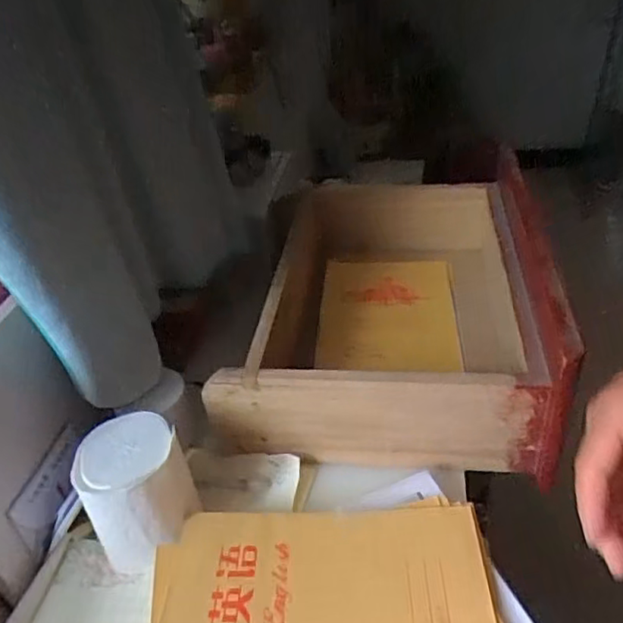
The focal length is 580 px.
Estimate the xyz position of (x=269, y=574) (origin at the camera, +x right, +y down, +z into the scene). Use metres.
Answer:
(-0.035, 0.220, 0.488)

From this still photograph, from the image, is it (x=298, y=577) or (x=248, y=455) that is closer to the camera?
(x=298, y=577)

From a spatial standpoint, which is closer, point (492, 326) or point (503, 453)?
point (503, 453)

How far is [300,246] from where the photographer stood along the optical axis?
0.876m

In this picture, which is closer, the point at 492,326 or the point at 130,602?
the point at 130,602

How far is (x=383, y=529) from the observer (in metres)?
0.519

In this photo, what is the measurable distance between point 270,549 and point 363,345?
31.9 centimetres

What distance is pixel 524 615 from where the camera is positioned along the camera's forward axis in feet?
1.511

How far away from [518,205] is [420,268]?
174 millimetres

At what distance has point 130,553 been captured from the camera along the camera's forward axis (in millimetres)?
531

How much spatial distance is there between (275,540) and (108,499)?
0.148 metres

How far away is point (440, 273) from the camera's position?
2.881ft

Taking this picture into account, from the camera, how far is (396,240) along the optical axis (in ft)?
2.924

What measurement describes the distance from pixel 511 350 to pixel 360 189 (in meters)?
0.314

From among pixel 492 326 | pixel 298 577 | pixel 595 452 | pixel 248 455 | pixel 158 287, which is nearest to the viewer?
pixel 595 452

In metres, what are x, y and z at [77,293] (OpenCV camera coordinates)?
(-0.215, -0.016, 0.538)

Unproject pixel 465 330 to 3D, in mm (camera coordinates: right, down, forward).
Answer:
(218, 27, 828)

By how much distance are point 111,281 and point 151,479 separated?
21.6cm

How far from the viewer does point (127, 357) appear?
60.5 centimetres

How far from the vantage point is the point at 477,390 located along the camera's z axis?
539mm

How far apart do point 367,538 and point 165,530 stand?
7.00 inches

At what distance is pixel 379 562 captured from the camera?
49.0 cm

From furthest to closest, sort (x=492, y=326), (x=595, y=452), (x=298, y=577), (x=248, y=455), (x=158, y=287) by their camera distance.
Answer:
1. (x=492, y=326)
2. (x=158, y=287)
3. (x=248, y=455)
4. (x=298, y=577)
5. (x=595, y=452)
